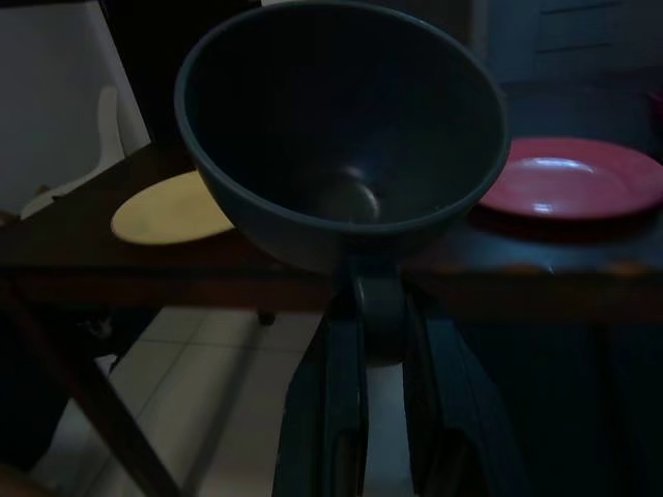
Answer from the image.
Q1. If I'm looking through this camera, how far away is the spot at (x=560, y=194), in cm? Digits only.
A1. 44

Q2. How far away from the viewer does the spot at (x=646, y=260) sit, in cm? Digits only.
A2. 35

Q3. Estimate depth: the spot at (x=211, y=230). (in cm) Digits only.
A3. 50

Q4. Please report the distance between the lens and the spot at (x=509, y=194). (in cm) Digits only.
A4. 46

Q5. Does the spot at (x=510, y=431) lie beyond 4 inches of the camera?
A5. No

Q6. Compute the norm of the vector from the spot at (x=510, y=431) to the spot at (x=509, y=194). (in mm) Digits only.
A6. 439

